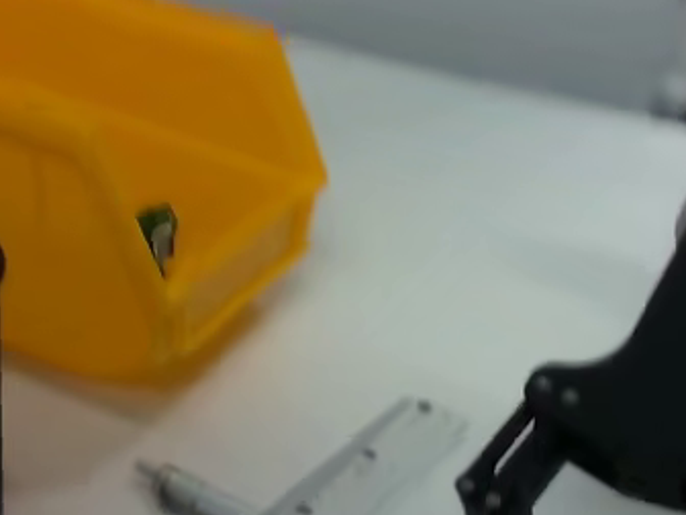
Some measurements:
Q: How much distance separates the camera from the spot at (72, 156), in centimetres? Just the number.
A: 44.8
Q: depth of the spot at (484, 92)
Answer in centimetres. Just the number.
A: 86.2
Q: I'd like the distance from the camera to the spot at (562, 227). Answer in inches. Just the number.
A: 27.3
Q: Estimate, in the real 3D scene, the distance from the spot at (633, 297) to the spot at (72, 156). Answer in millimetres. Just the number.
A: 311
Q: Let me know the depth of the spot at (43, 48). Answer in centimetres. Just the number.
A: 59.3
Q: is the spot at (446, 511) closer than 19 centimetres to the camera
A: No.
